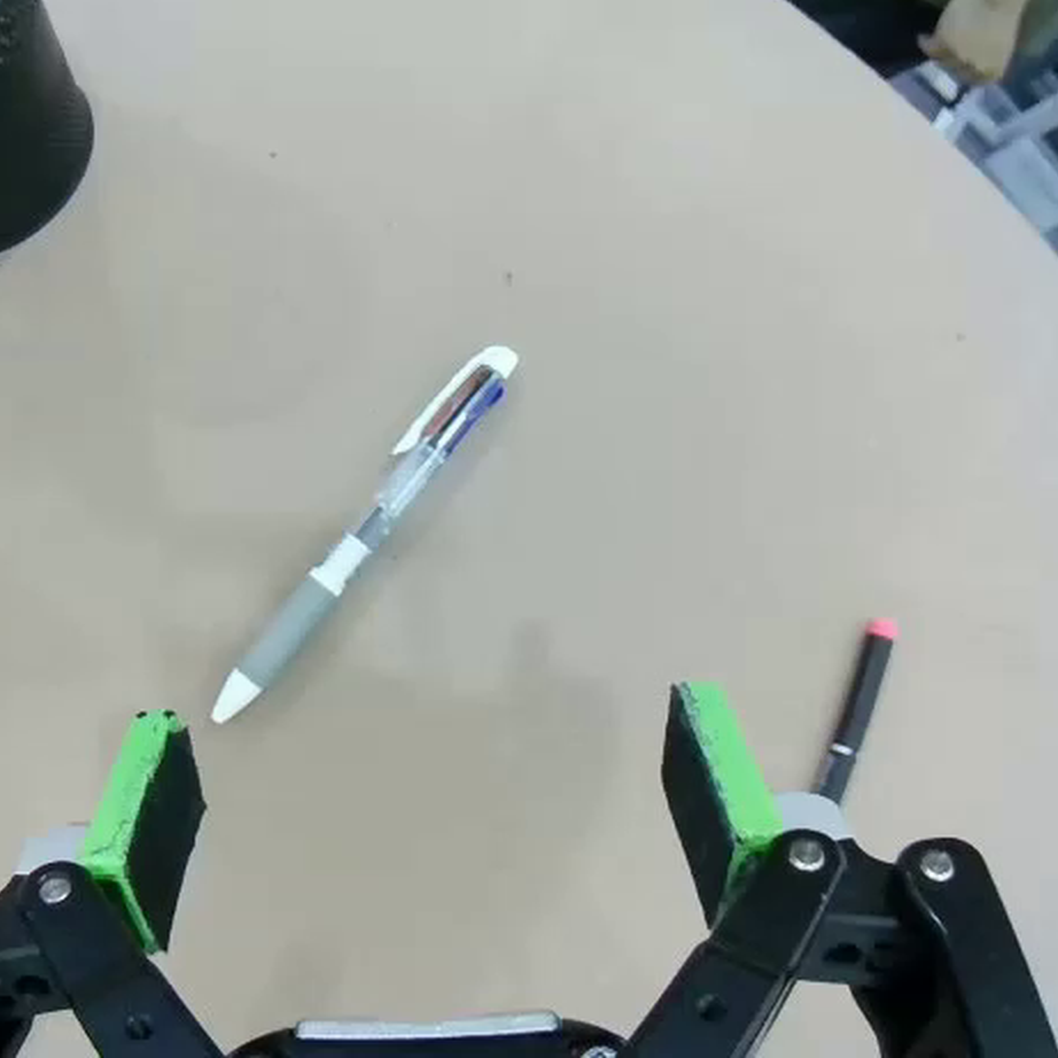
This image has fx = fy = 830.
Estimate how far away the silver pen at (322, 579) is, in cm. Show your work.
Physical size: about 14.5 cm
Opposite edges: (212, 720), (506, 346)
Size in pixels = sqrt((506 - 212)^2 + (720 - 346)^2) = 476 px
Distance from the camera = focal length * physical size / size in pixels = 830 * 14.5 / 476 = 25.3 cm
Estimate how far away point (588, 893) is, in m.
0.25
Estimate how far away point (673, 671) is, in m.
0.26
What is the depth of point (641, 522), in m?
0.26
